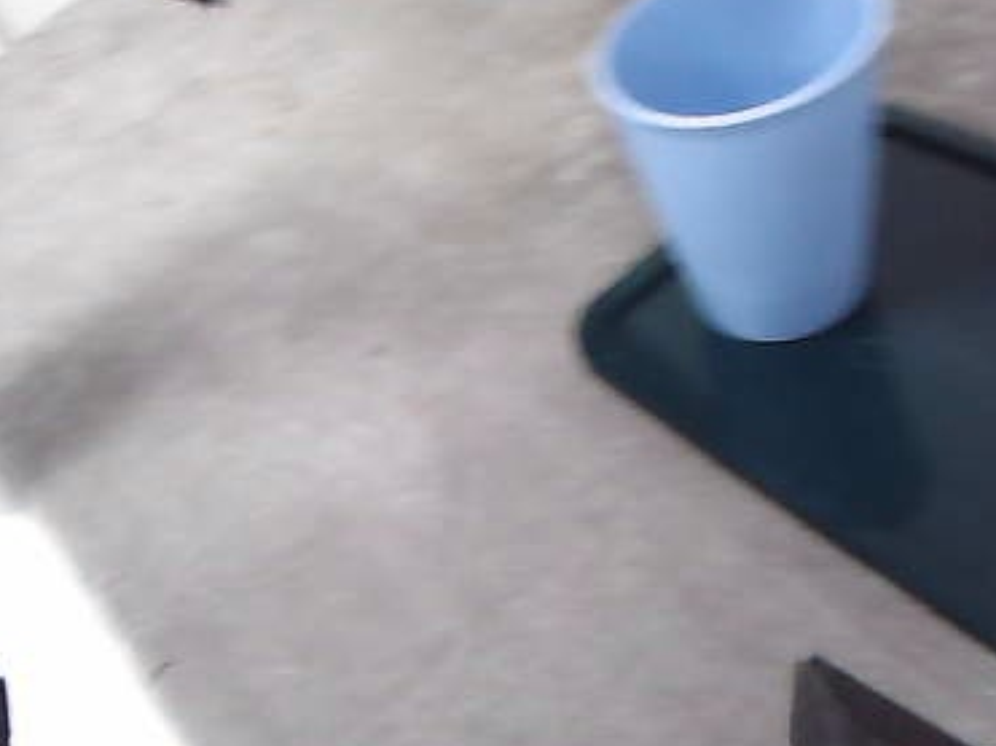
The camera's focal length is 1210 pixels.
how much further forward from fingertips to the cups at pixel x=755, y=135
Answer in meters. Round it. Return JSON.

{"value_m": 0.24}

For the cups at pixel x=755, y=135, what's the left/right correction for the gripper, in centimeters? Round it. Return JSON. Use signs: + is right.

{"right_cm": 10}

